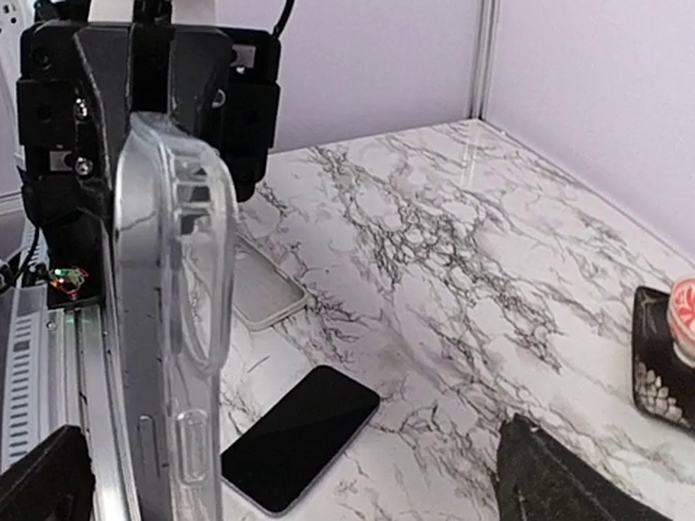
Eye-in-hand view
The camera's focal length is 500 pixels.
Please find the distance between the phone at (294, 443) and the gripper's fingertips.
A) 55cm
B) 17cm
C) 31cm
C

